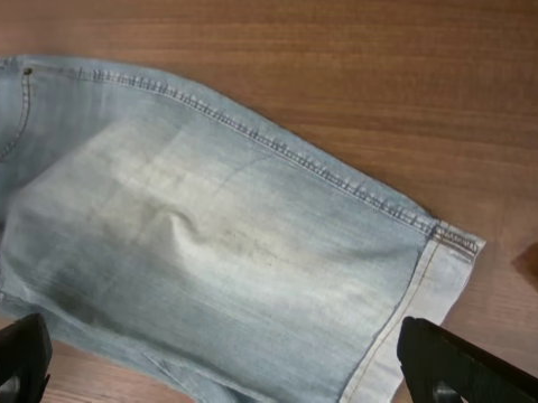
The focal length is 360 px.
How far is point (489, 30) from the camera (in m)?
0.30
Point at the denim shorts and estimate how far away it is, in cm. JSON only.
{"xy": [119, 207], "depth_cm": 35.1}
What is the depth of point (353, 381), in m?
0.30
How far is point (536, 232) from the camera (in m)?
0.29
